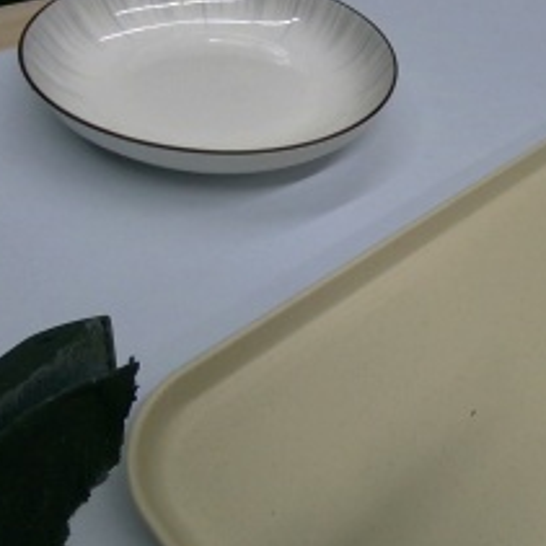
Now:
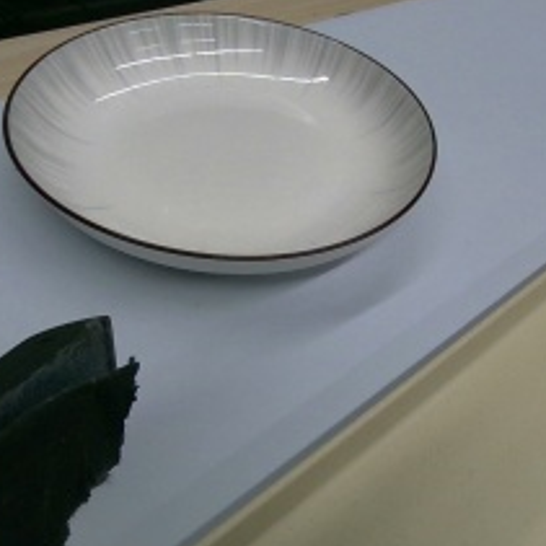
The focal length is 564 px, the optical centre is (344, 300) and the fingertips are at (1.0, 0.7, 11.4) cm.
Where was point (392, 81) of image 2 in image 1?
[359, 20]
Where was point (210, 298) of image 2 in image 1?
[205, 199]
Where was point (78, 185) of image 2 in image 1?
[87, 109]
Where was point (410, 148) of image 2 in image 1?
[377, 74]
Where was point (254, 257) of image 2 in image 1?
[243, 151]
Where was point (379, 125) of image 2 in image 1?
[350, 58]
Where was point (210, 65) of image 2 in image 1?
[197, 12]
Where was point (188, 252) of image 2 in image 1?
[185, 148]
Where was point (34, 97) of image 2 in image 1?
[43, 36]
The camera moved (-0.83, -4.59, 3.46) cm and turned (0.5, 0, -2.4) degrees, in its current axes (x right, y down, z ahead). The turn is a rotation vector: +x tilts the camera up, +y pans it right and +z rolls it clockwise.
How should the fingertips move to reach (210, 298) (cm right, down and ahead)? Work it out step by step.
In image 1: (205, 199)
Lens distortion: small
Corrected for the turn = (205, 199) rotated by (-0.5, 0, 2.4) degrees = (209, 198)
Parallax in y = 198 − 298 = -100 px
Pixels from centre = 198 − 300 = -102 px
Depth = (focal length × move down − pixels from centre × move ahead) / parallax = (564 × (-4.59) − (-102) × 3.46) / (-100) = (-2588.76 − (-352.92)) / (-100) = -2235.84 / (-100) = 22.4 cm
Right of the camera = (x − centre x) × depth / focal length = (210 − 344) × 22.4 / 564 = -5.3 cm
Down from the camera = (y − centre y) × depth / focal length = (298 − 300) × 22.4 / 564 = -0.1 cm
Offset = (right, down, depth) − fingertips = (-5.3, -0.1, 22.4) − (1.0, 0.7, 11.4) = (-6.3, -0.8, 11.0) cm
Is that point where the fingertips would close? no
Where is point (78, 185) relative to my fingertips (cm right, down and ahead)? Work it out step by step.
In image 1: (87, 109)
Lens distortion: small
Corrected for the turn = (87, 109) rotated by (-0.5, 0, 2.4) degrees = (96, 104)
Parallax in y = 104 − 185 = -81 px
Pixels from centre = 104 − 300 = -196 px
Depth = (focal length × move down − pixels from centre × move ahead) / parallax = (564 × (-4.59) − (-196) × 3.46) / (-81) = (-2588.76 − (-678.16)) / (-81) = -1910.6 / (-81) = 23.6 cm
Right of the camera = (x − centre x) × depth / focal length = (78 − 344) × 23.6 / 564 = -11.1 cm
Down from the camera = (y − centre y) × depth / focal length = (185 − 300) × 23.6 / 564 = -4.8 cm
Offset = (right, down, depth) − fingertips = (-11.1, -4.8, 23.6) − (1.0, 0.7, 11.4) = (-12.1, -5.5, 12.2) cm
Is that point where the fingertips would close? no
